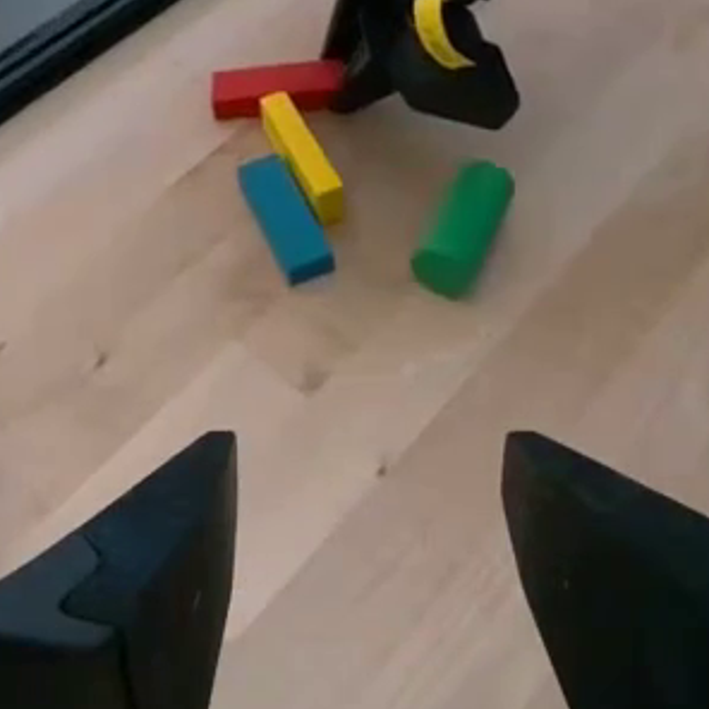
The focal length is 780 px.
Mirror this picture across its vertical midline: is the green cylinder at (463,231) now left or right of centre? left
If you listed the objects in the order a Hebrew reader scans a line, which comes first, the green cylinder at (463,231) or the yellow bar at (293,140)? the green cylinder
